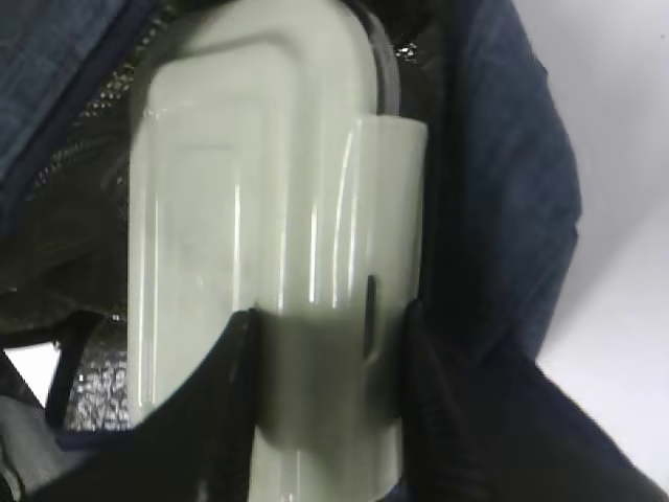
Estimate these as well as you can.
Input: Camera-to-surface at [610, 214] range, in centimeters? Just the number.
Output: 23.4
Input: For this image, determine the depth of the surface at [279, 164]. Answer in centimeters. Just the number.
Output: 11.0
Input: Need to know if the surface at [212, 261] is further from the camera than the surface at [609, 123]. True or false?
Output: false
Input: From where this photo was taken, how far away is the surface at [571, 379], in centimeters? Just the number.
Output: 23.6
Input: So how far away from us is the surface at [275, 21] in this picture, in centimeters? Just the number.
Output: 11.2
